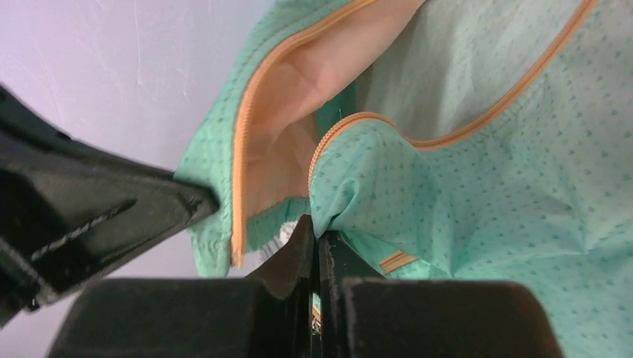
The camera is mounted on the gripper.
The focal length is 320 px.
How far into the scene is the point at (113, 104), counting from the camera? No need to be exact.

485 mm.

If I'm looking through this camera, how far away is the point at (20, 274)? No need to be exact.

138 mm.

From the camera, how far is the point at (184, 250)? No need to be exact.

599 mm.

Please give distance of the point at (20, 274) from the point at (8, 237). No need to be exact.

17 mm.

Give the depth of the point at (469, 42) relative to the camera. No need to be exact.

191 mm.

